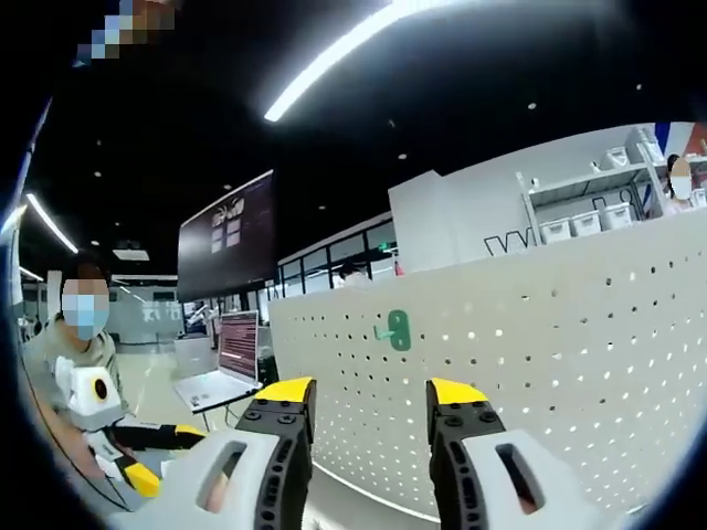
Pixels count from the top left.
Along the camera's viewing axis, the surface at <190, 351> is two thousand seven hundred seventy-one millimetres out.
Seen from the camera, the surface at <373, 366> lies at a depth of two hundred sixty-two millimetres.
Between the surface at <291, 81> and the surface at <292, 274>, the object deeper in the scene is the surface at <292, 274>.
The Euclidean distance from the surface at <295, 400> to the surface at <291, 81> measures one thousand eight hundred two millimetres.
The surface at <295, 400> appears at a camera distance of seventy-two millimetres.
The camera is separated from the surface at <301, 362> by three hundred sixty-nine millimetres.
From the lens, the surface at <249, 347> is about six hundred seventy-one millimetres away.
In the real scene, the surface at <190, 351> and the surface at <301, 362> are separated by three thousand seven hundred sixty-five millimetres, point to point.
